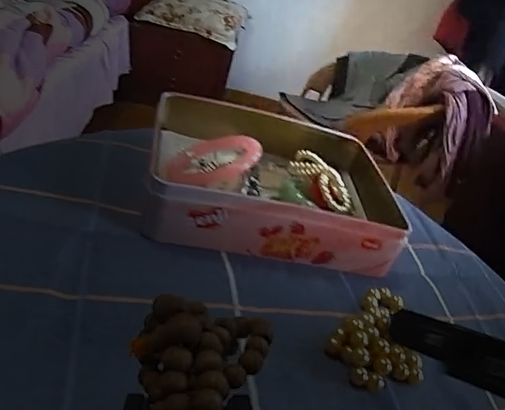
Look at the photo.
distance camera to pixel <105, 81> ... 61.2 inches
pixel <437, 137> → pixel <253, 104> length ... 59.9 inches
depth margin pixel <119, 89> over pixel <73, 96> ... 35.1 inches
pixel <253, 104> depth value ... 99.1 inches
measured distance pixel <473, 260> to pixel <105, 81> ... 59.2 inches
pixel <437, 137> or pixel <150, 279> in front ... pixel <150, 279>
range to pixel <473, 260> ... 15.7 inches
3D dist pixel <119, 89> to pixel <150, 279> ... 79.8 inches
